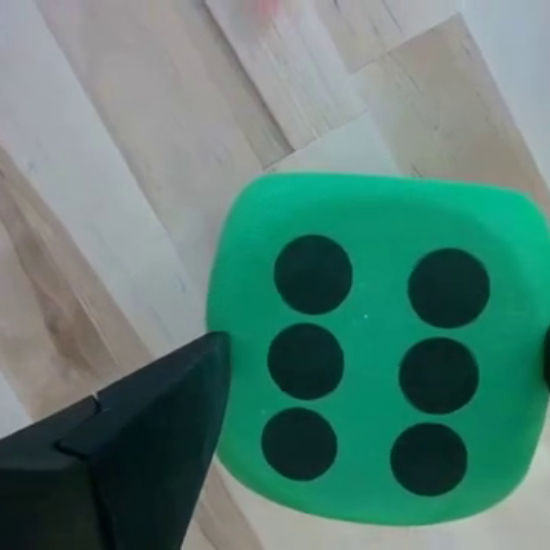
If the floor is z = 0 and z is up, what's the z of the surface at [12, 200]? 0.0 cm.
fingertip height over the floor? 7.7 cm.
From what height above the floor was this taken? 18.4 cm.
